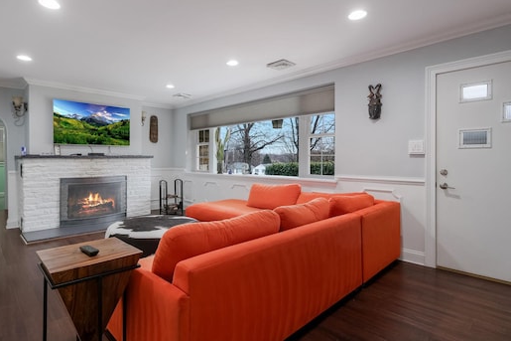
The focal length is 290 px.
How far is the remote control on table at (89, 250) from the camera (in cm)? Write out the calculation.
Endpoints: (79, 246), (97, 254)
Real size ≈ 9.9 cm
Size in the image = √((97 - 79)² + (254 - 246)²) = 20 px
Distance = focal length · real size / size in the image = 290 · 9.9 / 20 = 143.6 cm
